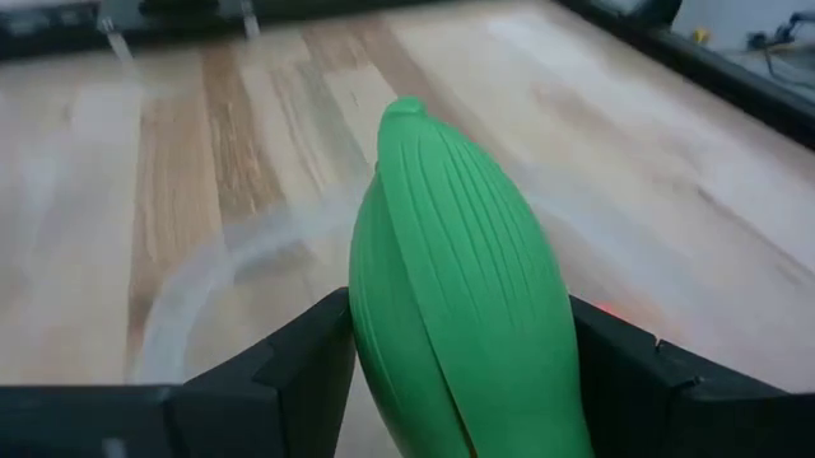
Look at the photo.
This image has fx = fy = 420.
**Robot, is the ribbed green vegetable at (462, 312) under 90 millimetres from your finger tips?**
Yep

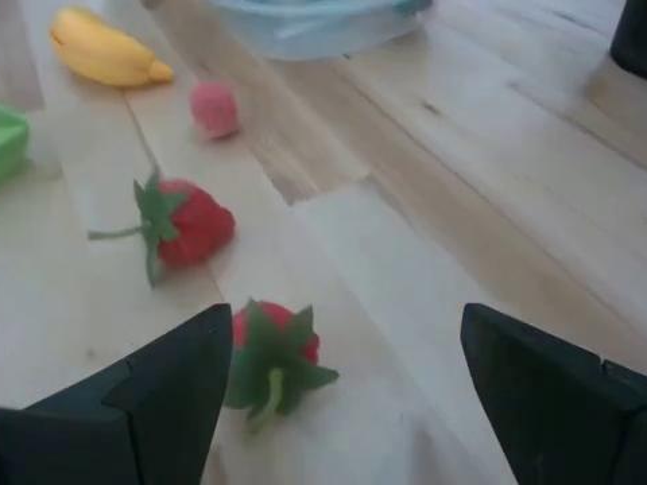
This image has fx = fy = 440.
**Robot, is the yellow banana at (97, 51) under 400 millimetres from your finger tips?**
Yep

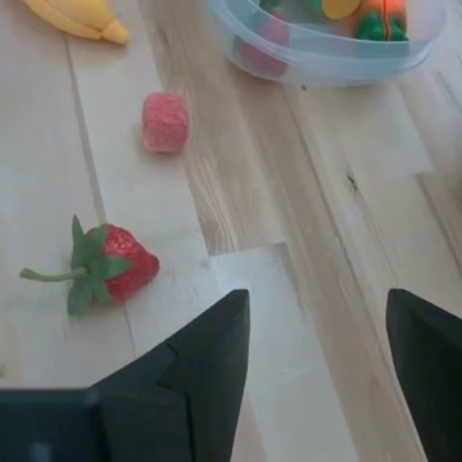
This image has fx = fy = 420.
**Robot, is the red strawberry at (273, 31) under 70 millimetres from your finger tips?**
Nope

